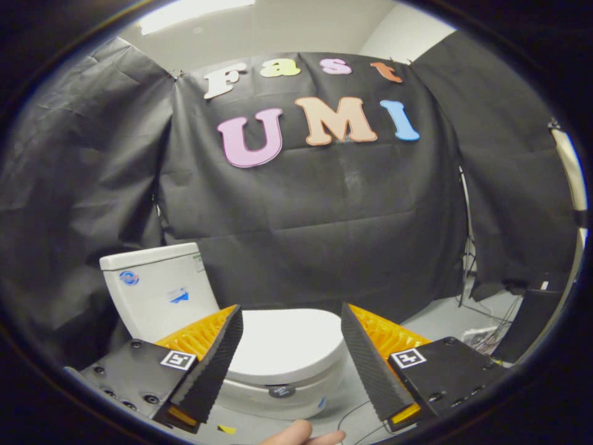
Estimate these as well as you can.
For the grey floor located at column 440, row 318 and the tank located at column 159, row 291, whose distance to the camera is larger?
Looks like the grey floor.

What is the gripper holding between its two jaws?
Nothing, it's open and empty.

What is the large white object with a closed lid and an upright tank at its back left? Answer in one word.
Toilet

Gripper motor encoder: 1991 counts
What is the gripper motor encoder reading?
The gripper motor encoder reads 1991 counts.

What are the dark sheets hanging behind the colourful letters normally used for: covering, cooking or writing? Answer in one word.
Covering

